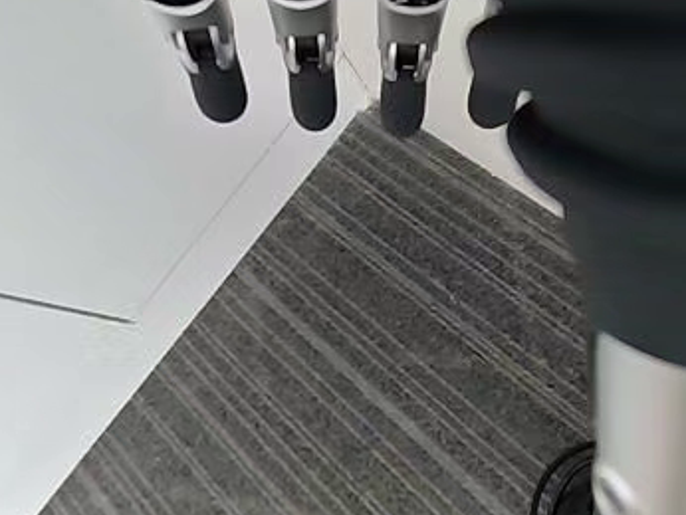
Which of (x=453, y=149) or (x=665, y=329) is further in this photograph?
(x=453, y=149)

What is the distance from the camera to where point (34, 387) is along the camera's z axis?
0.683 metres

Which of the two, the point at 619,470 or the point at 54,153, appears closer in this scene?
the point at 619,470

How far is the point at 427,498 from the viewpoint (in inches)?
25.23

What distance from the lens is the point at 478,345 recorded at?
644 mm

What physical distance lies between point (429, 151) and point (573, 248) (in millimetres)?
656

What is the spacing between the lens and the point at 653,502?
8.5cm

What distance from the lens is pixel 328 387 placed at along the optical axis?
28.09 inches

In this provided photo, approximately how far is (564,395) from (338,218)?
1.067ft

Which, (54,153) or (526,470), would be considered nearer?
(54,153)

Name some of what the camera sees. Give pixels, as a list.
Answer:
- grey striped floor [260, 486]

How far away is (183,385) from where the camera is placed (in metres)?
0.801

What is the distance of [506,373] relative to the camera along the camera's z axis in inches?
24.67

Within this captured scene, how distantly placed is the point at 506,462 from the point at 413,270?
0.735 ft

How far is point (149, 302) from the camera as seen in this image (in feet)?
2.374

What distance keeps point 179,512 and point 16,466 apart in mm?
186

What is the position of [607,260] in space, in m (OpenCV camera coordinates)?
(0.029, 0.000, 0.066)

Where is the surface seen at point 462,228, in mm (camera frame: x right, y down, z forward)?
(134, -32, 674)
